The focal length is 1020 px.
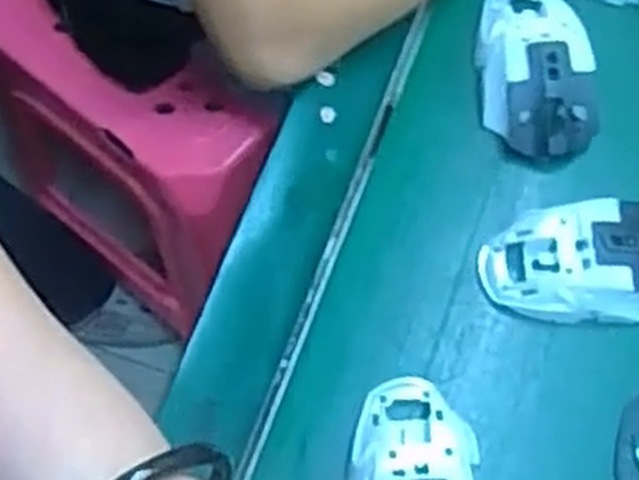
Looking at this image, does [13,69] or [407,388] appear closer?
[407,388]

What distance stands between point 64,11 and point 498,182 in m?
0.502

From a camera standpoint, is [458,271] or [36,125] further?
[36,125]

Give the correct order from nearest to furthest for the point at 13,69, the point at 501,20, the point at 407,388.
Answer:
the point at 407,388 < the point at 501,20 < the point at 13,69

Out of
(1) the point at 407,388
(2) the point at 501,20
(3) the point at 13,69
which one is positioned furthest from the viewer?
(3) the point at 13,69

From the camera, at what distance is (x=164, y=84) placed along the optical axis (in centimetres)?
93.2

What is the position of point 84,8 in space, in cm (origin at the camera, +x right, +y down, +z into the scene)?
(-20.4, -20.3, 92.9)

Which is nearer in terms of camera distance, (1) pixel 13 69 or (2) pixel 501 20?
(2) pixel 501 20

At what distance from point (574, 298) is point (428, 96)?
155 mm

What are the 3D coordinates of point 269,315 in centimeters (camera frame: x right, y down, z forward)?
(-2.8, 4.2, 57.2)

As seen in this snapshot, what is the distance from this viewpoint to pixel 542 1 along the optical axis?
0.617 metres

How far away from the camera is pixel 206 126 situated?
3.015ft

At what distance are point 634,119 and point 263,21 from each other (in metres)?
0.238

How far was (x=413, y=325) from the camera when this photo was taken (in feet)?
1.854

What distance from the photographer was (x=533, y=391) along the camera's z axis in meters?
0.555

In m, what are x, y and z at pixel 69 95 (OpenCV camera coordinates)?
(-0.220, -0.128, 0.939)

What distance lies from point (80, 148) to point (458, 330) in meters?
0.504

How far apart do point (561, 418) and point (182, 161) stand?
0.473 m

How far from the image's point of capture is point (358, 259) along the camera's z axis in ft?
1.915

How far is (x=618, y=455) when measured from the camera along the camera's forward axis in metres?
0.537

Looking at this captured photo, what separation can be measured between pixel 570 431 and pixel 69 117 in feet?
1.889

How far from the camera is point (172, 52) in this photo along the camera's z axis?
2.996 ft

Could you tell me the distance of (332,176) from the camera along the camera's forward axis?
59.6 cm
